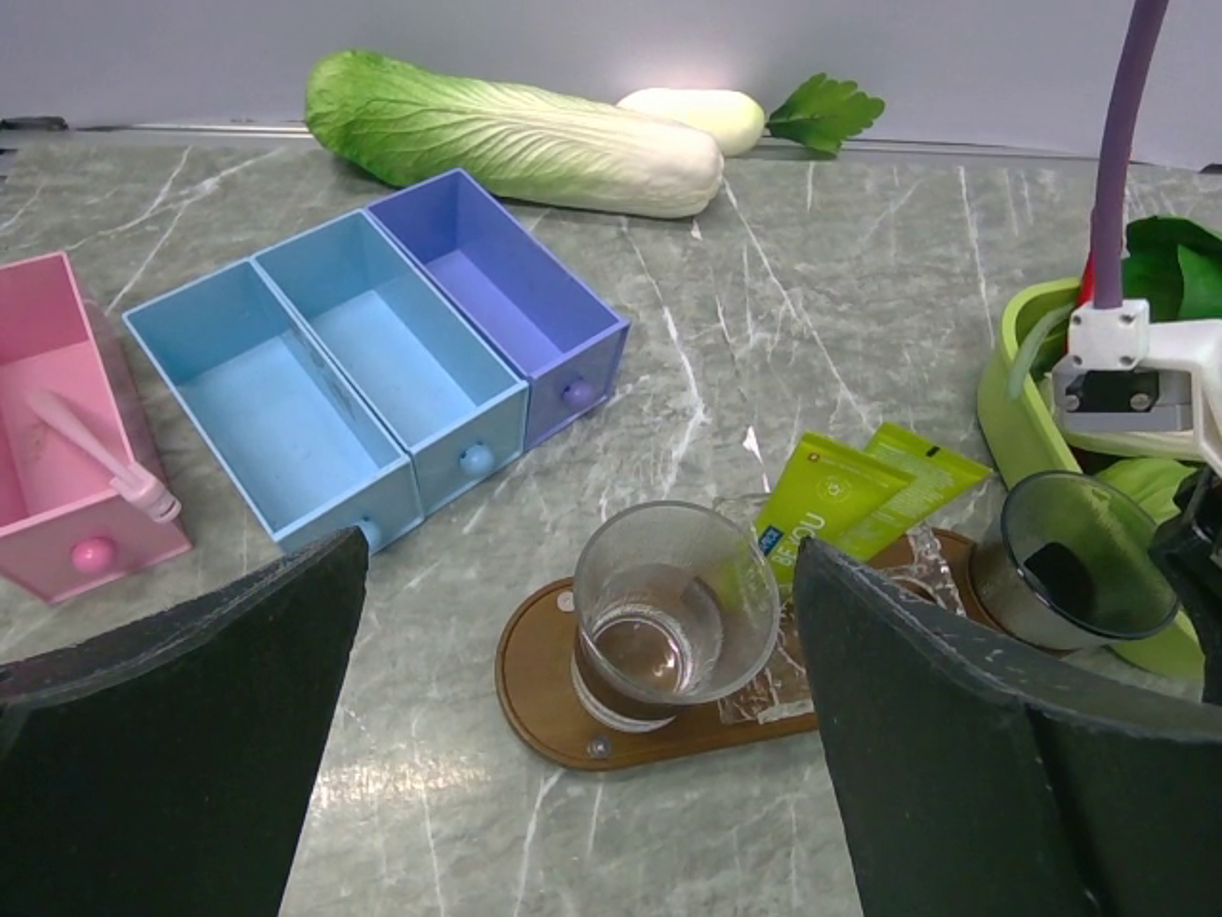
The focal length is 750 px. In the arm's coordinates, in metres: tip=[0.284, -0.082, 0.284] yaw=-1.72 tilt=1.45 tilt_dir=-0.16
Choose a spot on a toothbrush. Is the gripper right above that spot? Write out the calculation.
Toothbrush: at (134, 482)
Where the gripper would land: (515, 782)
Gap right in the picture ≈ -0.184 m
Gap up in the picture ≈ 0.103 m
Picture right, in the arm's axes = (cos(yaw), sin(yaw)) = (cos(-1.72), sin(-1.72)) = (-0.149, -0.989)
Picture up, in the arm's axes = (-sin(yaw), cos(yaw)) = (0.989, -0.149)
Move = gap right * picture right + gap up * picture up = -0.184 * (-0.149, -0.989) + 0.103 * (0.989, -0.149) = (0.129, 0.167) m
Goal = tip + move = (0.284, -0.082) + (0.129, 0.167) = (0.413, 0.085) m
Distance to move = sqrt(0.129^2 + 0.167^2) = 0.211 m
Lined up (within 0.02 m)? 0.211 >= 0.02, so no
